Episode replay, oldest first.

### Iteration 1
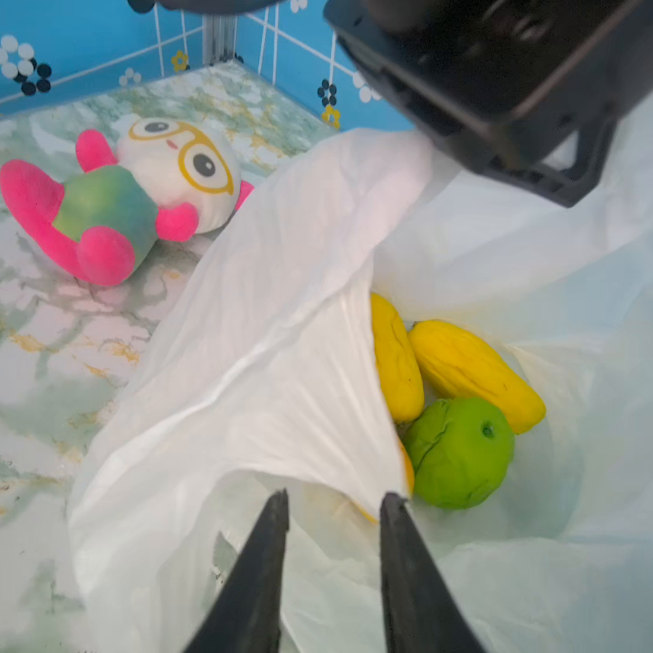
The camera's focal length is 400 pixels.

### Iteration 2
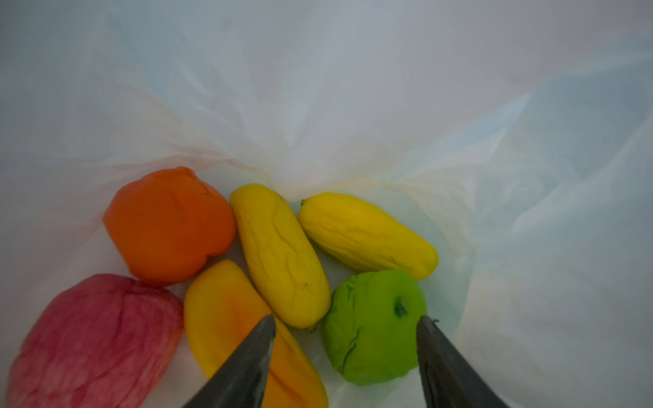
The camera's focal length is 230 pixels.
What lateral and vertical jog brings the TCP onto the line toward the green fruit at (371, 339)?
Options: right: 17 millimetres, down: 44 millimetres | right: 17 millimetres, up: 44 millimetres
right: 17 millimetres, down: 44 millimetres
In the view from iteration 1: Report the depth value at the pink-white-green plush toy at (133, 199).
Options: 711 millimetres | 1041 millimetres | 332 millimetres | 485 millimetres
332 millimetres
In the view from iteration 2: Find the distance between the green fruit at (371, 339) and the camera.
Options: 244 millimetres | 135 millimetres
135 millimetres
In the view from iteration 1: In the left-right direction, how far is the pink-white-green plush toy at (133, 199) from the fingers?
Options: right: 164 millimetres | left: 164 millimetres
left: 164 millimetres
